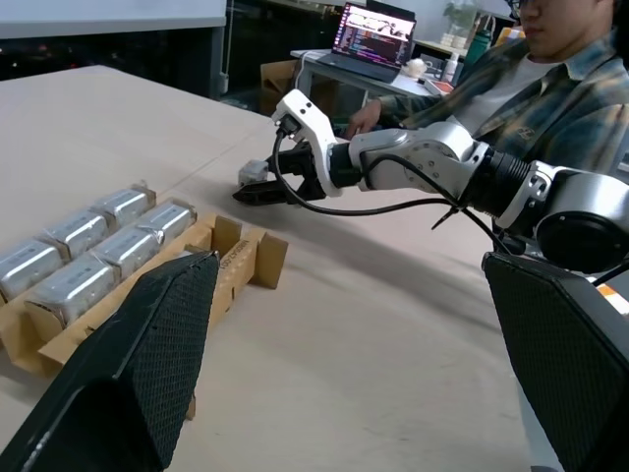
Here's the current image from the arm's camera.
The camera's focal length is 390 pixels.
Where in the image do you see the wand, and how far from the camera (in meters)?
No wand visible.
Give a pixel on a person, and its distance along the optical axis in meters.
(550, 70), 0.805 metres
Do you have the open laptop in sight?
Yes.
